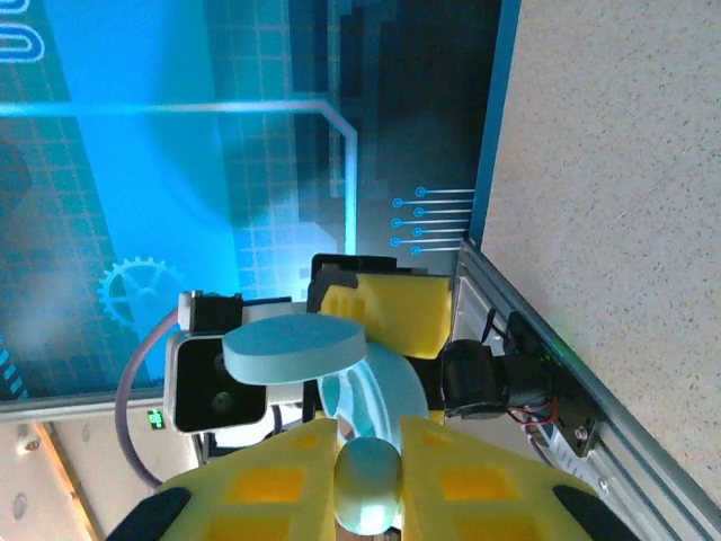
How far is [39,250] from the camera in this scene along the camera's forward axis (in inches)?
27.39

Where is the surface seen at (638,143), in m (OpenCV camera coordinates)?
(0.245, -0.117, 0.388)

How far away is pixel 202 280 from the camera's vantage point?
76.0 centimetres

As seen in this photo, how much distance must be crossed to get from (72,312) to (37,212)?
0.183 meters

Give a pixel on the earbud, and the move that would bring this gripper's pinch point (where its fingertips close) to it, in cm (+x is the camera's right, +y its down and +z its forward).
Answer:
(371, 485), offset (0.0, 0.6, -0.8)

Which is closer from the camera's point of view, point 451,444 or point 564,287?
point 451,444

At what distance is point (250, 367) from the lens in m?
0.118

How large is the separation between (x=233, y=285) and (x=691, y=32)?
26.80 inches

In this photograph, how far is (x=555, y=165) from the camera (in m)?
0.509

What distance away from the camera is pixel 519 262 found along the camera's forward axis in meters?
0.607

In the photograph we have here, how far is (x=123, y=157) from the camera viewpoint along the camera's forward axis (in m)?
0.647

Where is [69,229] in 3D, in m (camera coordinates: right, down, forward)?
(-0.459, -0.072, 0.685)

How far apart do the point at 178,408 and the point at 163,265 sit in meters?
0.615

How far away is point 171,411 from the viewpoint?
18.2 centimetres

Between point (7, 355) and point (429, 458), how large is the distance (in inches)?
37.93

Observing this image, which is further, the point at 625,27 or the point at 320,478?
the point at 625,27

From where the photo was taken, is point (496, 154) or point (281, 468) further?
point (496, 154)

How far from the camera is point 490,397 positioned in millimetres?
488
